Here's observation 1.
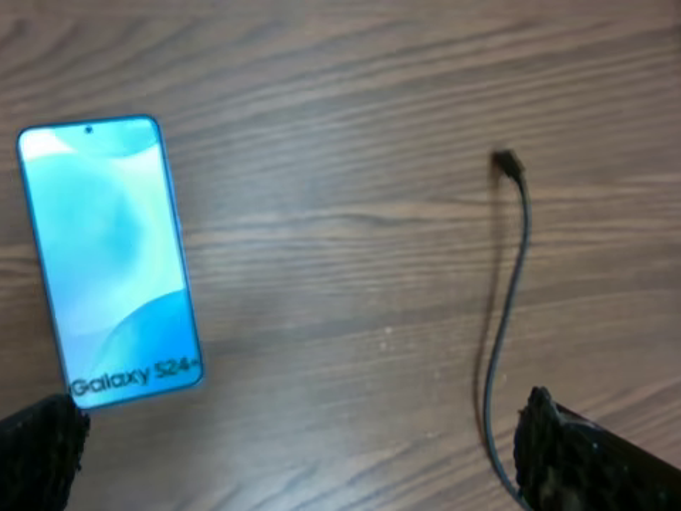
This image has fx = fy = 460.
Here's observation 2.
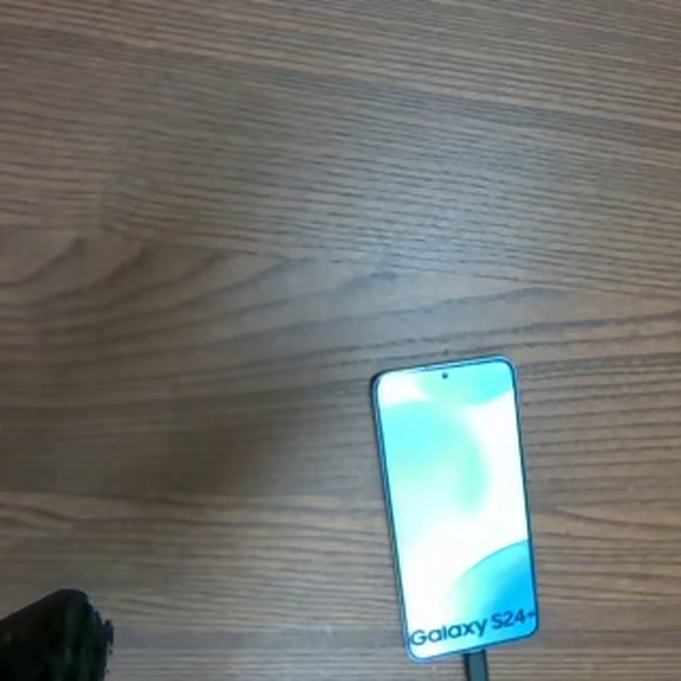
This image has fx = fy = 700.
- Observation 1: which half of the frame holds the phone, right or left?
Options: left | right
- left
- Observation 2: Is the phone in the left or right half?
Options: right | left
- right
